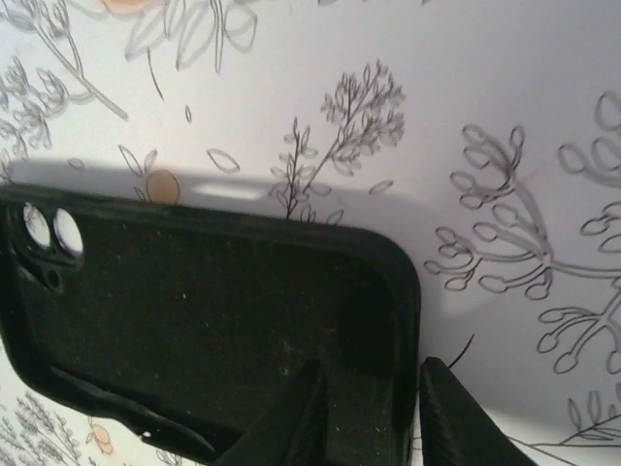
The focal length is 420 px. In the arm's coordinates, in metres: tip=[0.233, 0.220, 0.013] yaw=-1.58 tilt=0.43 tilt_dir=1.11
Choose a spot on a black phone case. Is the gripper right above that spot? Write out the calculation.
Black phone case: at (163, 329)
Where the gripper would land: (382, 378)
Error right in the picture ≈ -0.070 m
Error up in the picture ≈ 0.000 m
Picture right, in the arm's axes = (cos(yaw), sin(yaw)) = (cos(-1.58), sin(-1.58)) = (-0.009, -1.000)
Picture up, in the arm's axes = (-sin(yaw), cos(yaw)) = (1.000, -0.009)
Move = error right × picture right + error up × picture up = -0.070 × (-0.009, -1.000) + 0.000 × (1.000, -0.009) = (0.001, 0.070) m
Target = tip + move = (0.233, 0.220) + (0.001, 0.070) = (0.234, 0.290) m
Length of the move = √(0.001² + 0.070²) = 0.070 m
Lined up (within 0.02 m)? 0.070 ≥ 0.02, so no
